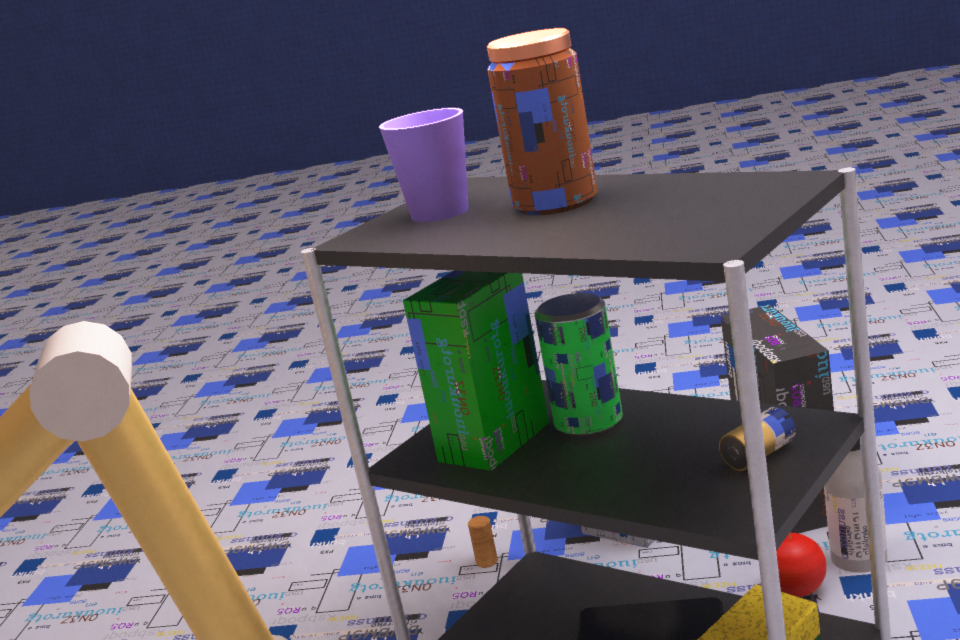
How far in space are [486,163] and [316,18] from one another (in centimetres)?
79.1

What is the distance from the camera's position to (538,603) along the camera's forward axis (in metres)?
1.235

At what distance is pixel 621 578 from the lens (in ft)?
4.103

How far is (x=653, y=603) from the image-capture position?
1183 mm

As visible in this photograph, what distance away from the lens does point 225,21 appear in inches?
147.11

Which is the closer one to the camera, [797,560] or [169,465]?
[169,465]

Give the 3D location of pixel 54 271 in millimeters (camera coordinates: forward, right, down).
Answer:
(3139, -1153, -131)

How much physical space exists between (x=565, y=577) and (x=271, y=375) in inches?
37.28

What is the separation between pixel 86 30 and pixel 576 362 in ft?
10.597

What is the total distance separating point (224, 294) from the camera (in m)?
2.622

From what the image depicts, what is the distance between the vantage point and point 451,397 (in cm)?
104.6

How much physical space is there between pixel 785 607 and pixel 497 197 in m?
0.468

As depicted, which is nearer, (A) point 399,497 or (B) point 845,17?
(A) point 399,497

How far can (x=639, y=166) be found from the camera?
3.032m

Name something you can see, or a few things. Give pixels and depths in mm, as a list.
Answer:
- cup (429, 162): 1014 mm
- box (477, 366): 1026 mm

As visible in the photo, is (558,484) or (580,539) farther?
(580,539)

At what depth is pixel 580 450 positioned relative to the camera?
1.059 meters

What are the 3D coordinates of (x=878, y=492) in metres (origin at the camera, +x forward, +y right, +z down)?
(1.043, 0.359, 0.155)
